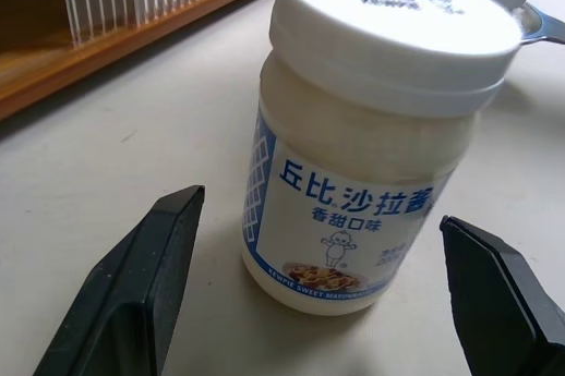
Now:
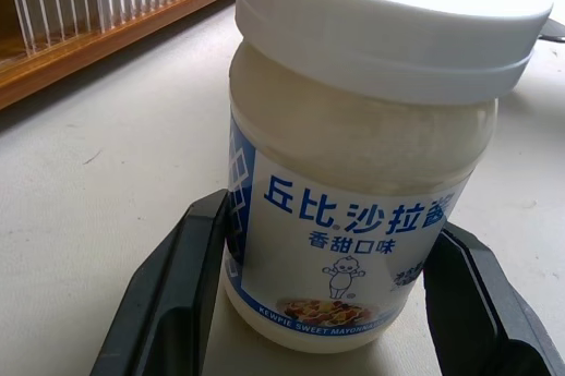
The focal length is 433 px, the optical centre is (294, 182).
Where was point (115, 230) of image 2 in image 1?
[144, 199]
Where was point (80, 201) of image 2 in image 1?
[116, 174]
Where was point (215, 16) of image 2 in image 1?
[240, 11]
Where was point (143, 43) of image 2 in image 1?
[174, 35]
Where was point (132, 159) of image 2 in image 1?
[161, 140]
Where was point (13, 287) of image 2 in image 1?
[62, 240]
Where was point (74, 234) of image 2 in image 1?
[111, 201]
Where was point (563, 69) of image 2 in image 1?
out of view
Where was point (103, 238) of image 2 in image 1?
[134, 205]
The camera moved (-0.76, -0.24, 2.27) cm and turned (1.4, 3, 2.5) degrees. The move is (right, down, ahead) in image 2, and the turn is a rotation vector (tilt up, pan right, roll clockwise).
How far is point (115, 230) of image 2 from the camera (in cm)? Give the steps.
In image 1: (144, 199)
Lens distortion: small
Without the rotation = (144, 199) rotated by (-1.4, -3, -2.5) degrees = (119, 217)
Shift in y = 217 − 230 = -13 px
Pixels from centre = 217 − 182 = 35 px
Depth = (focal length × move down − pixels from centre × move ahead) ÷ shift = (433 × (-0.24) − 35 × 2.27) ÷ (-13) = (-103.92 − 79.45) ÷ (-13) = -183.37 ÷ (-13) = 14.1 cm
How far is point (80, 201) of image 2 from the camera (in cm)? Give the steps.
In image 1: (116, 174)
Lens distortion: small
Without the rotation = (116, 174) rotated by (-1.4, -3, -2.5) degrees = (89, 193)
Shift in x = 89 − 80 = 9 px, too small to triangulate
Estimated depth ≈ 15.5 cm
